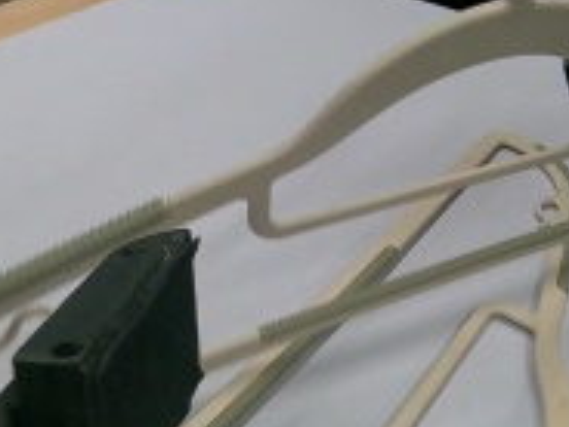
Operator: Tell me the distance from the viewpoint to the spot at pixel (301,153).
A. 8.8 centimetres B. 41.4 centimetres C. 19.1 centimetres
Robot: C
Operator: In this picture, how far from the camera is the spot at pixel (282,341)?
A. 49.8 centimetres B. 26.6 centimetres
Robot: B
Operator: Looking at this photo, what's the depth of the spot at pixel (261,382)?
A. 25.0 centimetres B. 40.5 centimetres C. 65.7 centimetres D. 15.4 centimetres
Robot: A
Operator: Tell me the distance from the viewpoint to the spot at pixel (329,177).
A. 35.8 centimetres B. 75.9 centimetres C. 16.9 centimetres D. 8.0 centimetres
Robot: A
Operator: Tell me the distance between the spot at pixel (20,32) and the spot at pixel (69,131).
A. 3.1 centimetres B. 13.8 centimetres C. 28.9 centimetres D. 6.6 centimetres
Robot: B
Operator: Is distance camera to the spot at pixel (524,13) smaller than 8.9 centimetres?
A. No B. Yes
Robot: A
